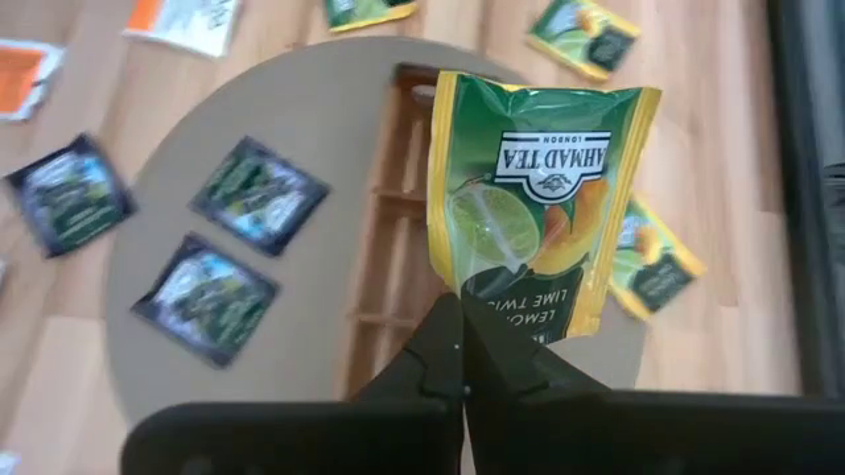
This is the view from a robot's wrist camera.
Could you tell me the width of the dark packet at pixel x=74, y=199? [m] 0.065 m.
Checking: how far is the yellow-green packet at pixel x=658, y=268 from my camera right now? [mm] 308 mm.
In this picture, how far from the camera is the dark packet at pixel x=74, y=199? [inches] 11.8 in.
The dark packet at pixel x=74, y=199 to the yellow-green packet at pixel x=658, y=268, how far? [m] 0.420 m.
